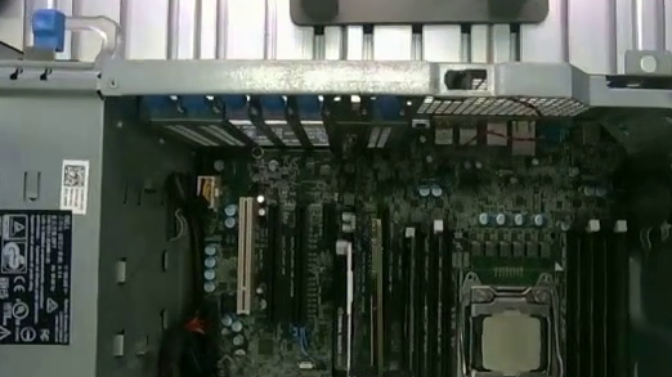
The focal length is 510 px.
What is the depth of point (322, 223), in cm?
38.6
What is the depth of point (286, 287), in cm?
38.4
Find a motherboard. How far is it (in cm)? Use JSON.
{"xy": [448, 255], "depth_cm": 38.4}
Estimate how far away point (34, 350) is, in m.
0.24
